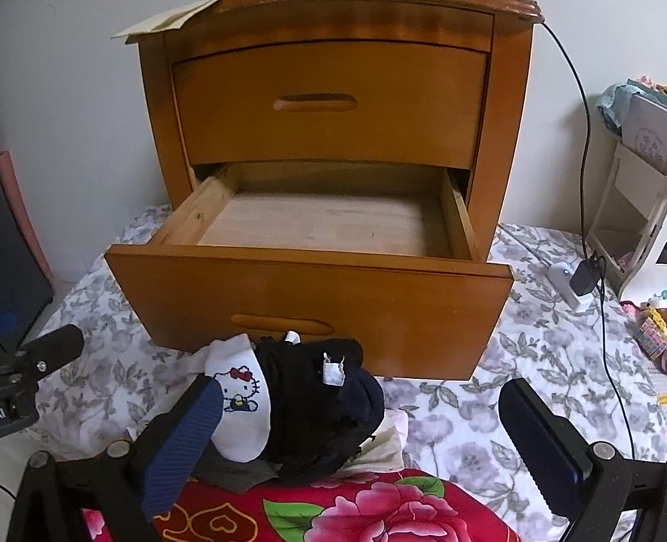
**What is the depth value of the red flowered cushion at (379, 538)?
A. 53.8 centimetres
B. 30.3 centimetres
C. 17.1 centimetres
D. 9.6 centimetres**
C.

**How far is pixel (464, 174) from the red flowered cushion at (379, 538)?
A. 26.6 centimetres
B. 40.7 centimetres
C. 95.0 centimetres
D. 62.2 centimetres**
B.

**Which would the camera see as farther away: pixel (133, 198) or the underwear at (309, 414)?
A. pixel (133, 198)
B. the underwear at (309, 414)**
A.

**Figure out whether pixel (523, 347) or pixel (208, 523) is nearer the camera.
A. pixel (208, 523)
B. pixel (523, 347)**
A.

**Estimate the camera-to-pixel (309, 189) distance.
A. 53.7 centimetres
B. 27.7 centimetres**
A.

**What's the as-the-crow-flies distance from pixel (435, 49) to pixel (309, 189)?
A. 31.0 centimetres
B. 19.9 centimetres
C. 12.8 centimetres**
A.

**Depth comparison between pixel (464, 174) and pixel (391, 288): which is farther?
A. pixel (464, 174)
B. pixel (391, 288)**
A.

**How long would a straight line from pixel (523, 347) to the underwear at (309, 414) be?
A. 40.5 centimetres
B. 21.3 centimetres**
A.

